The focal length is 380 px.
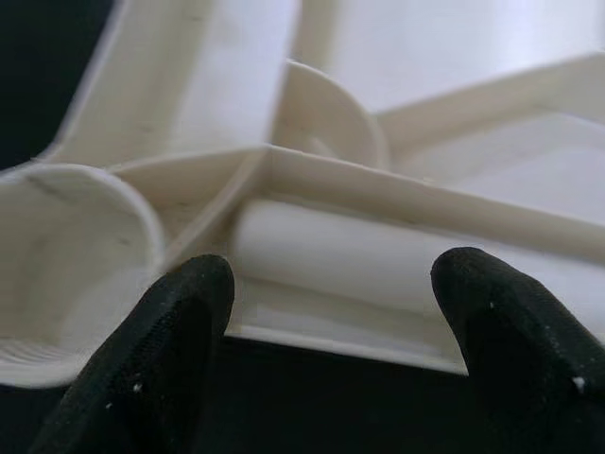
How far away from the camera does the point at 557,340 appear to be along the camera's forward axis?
2.40 inches

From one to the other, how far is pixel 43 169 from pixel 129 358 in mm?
80

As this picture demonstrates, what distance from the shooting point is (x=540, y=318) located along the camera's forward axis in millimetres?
65

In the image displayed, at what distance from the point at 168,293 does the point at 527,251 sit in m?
0.120

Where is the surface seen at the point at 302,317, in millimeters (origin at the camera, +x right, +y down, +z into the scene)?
(0, 29, 116)

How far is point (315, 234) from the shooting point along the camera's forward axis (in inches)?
4.77

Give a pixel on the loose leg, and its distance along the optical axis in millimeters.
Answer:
(378, 256), 121 millimeters

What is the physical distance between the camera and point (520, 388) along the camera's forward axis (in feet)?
0.215

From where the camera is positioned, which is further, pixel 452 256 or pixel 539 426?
pixel 452 256

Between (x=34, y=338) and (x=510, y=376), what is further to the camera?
(x=34, y=338)

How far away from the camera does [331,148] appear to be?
0.149 metres

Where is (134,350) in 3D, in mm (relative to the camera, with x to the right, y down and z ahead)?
(-27, 21, 61)

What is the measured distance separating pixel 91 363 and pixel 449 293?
7.6cm

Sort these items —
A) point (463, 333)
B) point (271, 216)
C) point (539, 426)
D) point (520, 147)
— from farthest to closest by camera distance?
point (520, 147) → point (271, 216) → point (463, 333) → point (539, 426)

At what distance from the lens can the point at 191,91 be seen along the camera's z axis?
155 mm

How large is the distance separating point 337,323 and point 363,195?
4.4cm

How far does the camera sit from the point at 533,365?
6.3cm

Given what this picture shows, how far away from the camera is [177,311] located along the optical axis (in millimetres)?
70
